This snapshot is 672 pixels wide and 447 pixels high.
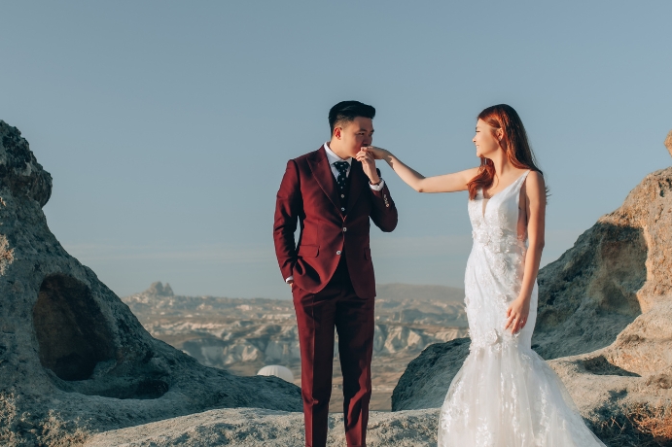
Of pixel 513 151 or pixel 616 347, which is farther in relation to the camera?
pixel 616 347

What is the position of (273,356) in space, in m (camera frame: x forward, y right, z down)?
(46.91, -3.95, 8.34)

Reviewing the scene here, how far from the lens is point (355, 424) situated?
14.8 feet

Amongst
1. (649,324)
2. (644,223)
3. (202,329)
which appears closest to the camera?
(649,324)

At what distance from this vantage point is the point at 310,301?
14.5 ft

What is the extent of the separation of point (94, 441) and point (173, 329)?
52.2m

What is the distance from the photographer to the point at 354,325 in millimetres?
4535

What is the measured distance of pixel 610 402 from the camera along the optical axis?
19.0 ft

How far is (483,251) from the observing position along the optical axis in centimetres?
422

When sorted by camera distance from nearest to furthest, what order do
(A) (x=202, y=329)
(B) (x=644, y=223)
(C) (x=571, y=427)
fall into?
(C) (x=571, y=427)
(B) (x=644, y=223)
(A) (x=202, y=329)

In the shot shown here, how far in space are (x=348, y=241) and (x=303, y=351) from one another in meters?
0.73

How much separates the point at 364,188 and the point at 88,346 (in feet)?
15.3

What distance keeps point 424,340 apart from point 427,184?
4608 cm

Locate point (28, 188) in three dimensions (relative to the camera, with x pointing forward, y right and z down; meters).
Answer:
(7.84, -3.30, -0.38)

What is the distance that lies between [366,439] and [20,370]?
134 inches

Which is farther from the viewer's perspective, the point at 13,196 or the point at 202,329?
the point at 202,329

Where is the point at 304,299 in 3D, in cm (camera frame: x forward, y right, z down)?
(444, -19, 45)

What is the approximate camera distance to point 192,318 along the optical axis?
224 ft

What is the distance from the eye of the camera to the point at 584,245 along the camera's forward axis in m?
9.37

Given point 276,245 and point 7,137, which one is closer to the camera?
point 276,245

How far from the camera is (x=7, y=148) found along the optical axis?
7695 mm

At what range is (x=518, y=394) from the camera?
13.3ft

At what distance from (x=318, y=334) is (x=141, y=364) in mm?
4215
